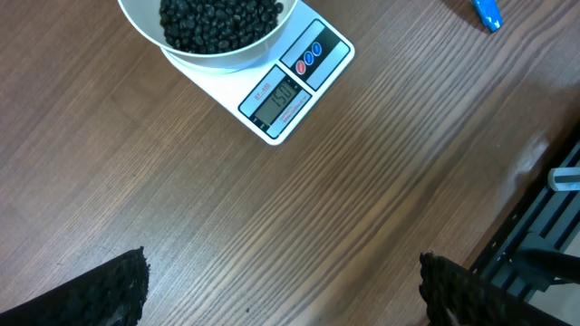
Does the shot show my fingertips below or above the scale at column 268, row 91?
The fingertips appear below the scale at column 268, row 91 in the shot.
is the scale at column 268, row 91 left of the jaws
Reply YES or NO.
YES
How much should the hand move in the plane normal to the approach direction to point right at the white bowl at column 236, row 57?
In the tool frame, pointing the fingers straight at the white bowl at column 236, row 57 calls for a shift of 49 millimetres left and 42 millimetres up.
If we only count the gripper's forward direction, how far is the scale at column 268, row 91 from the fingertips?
The scale at column 268, row 91: 257 millimetres.
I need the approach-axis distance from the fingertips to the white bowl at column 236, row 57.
That'd be 207 millimetres.
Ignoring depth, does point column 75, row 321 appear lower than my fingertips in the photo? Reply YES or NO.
YES.
